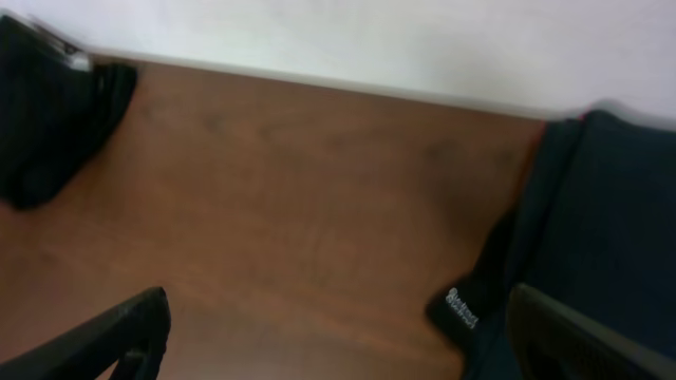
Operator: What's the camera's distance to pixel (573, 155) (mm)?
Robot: around 393 millimetres
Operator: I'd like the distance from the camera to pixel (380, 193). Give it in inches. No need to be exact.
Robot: around 17 inches
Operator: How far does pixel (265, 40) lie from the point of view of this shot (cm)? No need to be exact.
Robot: around 48 centimetres
